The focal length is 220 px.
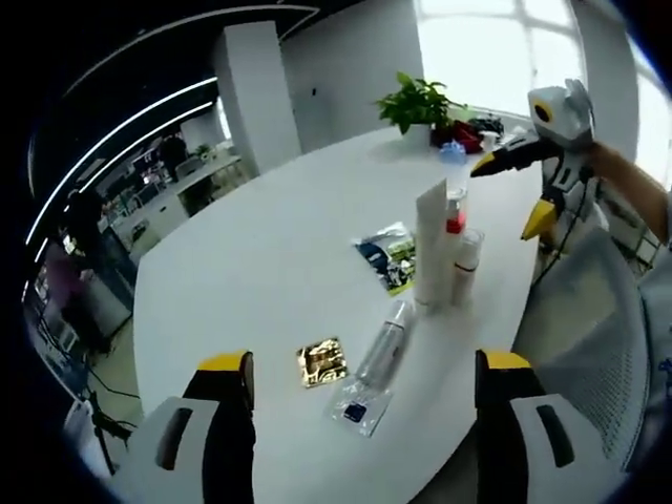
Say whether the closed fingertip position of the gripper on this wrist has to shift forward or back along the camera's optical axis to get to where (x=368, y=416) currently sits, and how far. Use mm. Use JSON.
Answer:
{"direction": "forward", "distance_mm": 86}

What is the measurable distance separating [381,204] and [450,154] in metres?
0.43

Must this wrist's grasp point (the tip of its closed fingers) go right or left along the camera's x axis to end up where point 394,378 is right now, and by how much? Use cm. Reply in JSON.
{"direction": "right", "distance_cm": 4.6}

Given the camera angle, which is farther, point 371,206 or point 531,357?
point 371,206

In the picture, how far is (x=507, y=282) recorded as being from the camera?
31.2 centimetres

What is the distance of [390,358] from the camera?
0.24 meters

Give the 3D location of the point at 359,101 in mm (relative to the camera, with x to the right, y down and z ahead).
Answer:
(12, -1949, 2255)

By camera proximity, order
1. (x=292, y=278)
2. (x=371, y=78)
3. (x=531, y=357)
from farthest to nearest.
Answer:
(x=371, y=78), (x=292, y=278), (x=531, y=357)

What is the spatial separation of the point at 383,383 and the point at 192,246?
0.71m

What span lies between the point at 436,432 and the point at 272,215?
63.9cm

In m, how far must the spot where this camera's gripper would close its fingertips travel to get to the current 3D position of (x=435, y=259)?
0.15

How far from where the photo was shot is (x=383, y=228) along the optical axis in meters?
0.48

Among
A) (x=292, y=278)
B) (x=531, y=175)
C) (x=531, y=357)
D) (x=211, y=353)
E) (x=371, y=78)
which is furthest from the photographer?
(x=371, y=78)

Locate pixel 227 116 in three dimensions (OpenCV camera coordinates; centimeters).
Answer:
(-165.5, -180.3, 201.0)

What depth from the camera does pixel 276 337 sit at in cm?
31.2

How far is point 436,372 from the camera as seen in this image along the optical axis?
23.8 centimetres

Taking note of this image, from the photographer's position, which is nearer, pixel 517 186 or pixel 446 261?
pixel 446 261

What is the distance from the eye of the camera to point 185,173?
233.9 centimetres

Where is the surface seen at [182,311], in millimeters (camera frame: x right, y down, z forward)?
(-399, 118, 377)

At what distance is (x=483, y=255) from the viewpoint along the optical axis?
370 mm

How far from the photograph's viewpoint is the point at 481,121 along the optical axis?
3.572 feet

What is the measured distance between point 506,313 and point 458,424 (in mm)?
178

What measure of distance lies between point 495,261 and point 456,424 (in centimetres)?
28.5

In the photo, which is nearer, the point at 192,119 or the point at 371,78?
the point at 371,78

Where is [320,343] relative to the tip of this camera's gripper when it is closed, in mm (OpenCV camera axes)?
(-51, 69, 172)

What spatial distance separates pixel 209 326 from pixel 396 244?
0.40m

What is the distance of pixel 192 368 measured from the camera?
0.27 m
